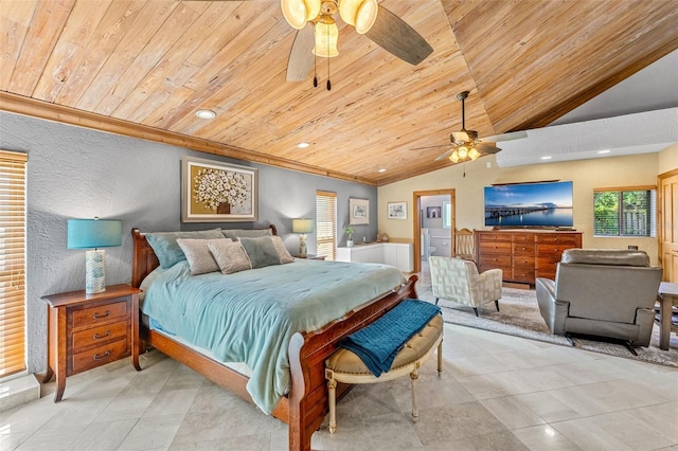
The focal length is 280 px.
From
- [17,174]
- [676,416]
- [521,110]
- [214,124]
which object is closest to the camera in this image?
[676,416]

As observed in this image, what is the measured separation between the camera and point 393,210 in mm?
7629

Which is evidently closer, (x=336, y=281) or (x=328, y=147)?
(x=336, y=281)

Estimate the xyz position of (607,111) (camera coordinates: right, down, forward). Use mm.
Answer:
(4402, -1867, 4633)

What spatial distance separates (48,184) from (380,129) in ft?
12.5

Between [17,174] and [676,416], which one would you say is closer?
[676,416]

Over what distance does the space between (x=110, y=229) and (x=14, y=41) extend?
142cm

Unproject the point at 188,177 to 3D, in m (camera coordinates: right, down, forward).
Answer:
(-1.90, -0.61, 3.57)

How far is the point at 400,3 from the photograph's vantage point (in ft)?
6.89

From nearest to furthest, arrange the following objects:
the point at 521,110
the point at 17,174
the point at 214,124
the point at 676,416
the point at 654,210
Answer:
1. the point at 676,416
2. the point at 17,174
3. the point at 214,124
4. the point at 521,110
5. the point at 654,210

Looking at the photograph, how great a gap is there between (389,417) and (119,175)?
3441 mm

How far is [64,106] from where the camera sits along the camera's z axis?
8.38 ft

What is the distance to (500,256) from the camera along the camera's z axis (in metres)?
5.84

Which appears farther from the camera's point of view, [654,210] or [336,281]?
[654,210]

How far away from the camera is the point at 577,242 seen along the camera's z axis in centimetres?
513

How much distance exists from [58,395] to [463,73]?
470 cm

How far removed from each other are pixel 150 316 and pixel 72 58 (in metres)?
2.19

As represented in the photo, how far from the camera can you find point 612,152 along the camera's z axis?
5160mm

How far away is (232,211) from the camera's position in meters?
4.08

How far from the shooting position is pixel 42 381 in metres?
2.47

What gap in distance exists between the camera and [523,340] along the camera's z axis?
10.7 ft

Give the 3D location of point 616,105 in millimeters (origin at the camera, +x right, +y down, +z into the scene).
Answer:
(4422, -1919, 4512)

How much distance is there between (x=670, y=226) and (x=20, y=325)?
28.3 ft
